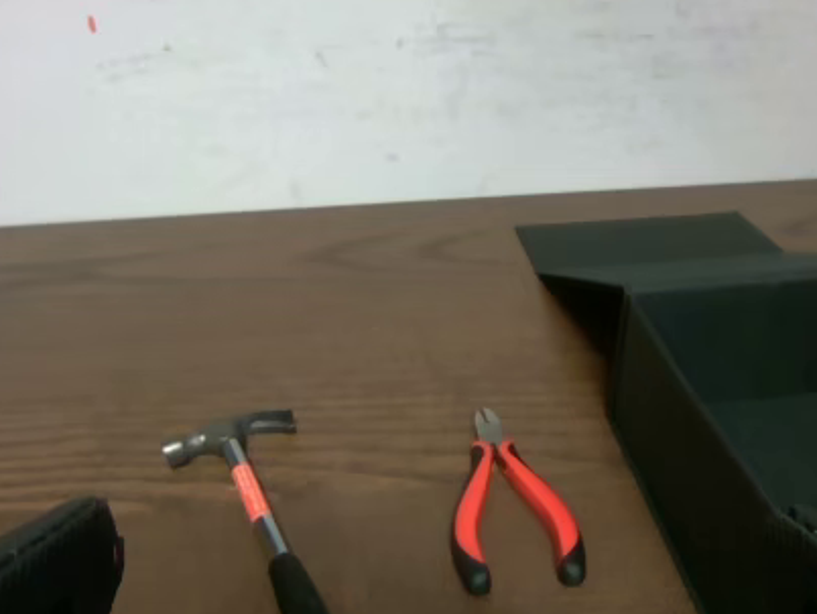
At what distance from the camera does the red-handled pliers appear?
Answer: Roughly 32.8 centimetres
